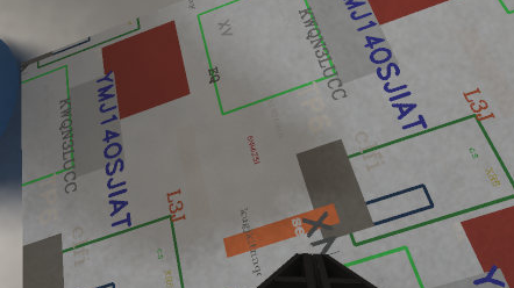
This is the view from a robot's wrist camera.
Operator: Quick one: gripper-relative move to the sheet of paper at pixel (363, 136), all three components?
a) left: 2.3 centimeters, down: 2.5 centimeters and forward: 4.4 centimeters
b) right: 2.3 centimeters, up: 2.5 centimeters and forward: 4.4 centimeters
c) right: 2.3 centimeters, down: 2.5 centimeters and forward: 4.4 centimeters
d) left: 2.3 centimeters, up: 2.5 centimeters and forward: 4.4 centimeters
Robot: b) right: 2.3 centimeters, up: 2.5 centimeters and forward: 4.4 centimeters
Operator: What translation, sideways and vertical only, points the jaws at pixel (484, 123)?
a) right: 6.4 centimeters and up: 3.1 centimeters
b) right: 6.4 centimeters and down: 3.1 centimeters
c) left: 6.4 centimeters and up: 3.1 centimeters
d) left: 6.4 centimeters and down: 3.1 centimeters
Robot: a) right: 6.4 centimeters and up: 3.1 centimeters
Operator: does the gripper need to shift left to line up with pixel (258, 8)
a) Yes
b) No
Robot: a) Yes
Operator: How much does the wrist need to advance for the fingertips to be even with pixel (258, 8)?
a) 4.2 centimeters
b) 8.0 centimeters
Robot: b) 8.0 centimeters
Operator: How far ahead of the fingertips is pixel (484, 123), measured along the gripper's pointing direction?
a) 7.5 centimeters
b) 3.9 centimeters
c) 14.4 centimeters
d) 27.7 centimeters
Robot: b) 3.9 centimeters
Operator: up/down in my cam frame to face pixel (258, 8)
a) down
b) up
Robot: b) up
